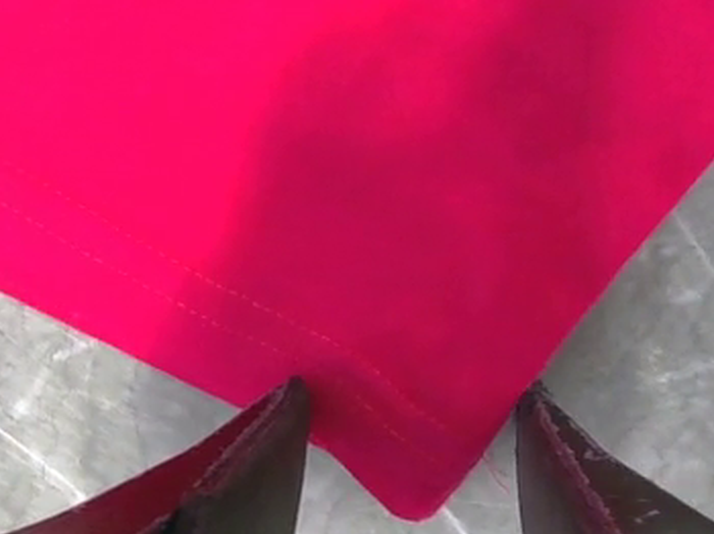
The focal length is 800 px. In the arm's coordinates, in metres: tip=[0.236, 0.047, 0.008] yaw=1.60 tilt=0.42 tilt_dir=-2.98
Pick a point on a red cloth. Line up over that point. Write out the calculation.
Red cloth: at (329, 100)
Going straight down, the gripper lands at: (410, 402)
Error right in the picture ≈ -0.012 m
Error up in the picture ≈ 0.056 m
Picture right, in the arm's axes = (cos(yaw), sin(yaw)) = (cos(1.60), sin(1.60)) = (-0.029, 1.000)
Picture up, in the arm's axes = (-sin(yaw), cos(yaw)) = (-1.000, -0.029)
Move = error right × picture right + error up × picture up = -0.012 × (-0.029, 1.000) + 0.056 × (-1.000, -0.029) = (-0.056, -0.014) m
New position = tip + move = (0.236, 0.047) + (-0.056, -0.014) = (0.180, 0.033) m
Distance to move = √((-0.056)² + (-0.014)²) = 0.058 m
Lined up to begin with (within 0.02 m)? 0.058 ≥ 0.02, so no
